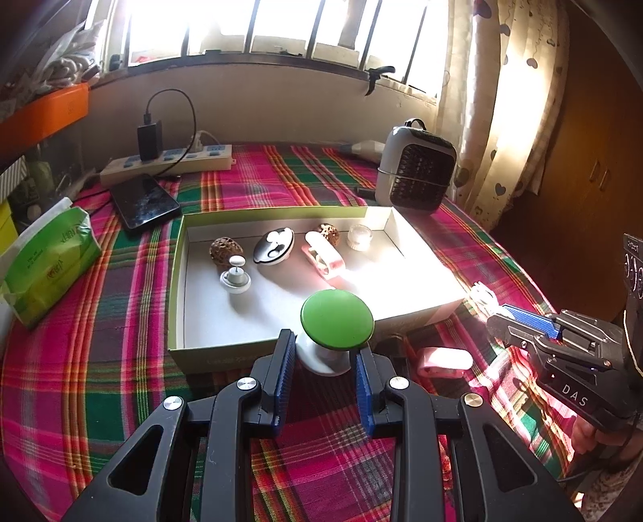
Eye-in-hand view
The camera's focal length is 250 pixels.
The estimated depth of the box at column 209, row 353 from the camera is 5.2 in.
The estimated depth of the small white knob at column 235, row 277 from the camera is 7.5 in.
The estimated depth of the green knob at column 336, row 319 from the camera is 4.2 in.
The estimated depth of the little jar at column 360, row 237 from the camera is 10.4 in.
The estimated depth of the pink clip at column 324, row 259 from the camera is 8.7 in.
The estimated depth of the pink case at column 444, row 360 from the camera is 6.6 in.
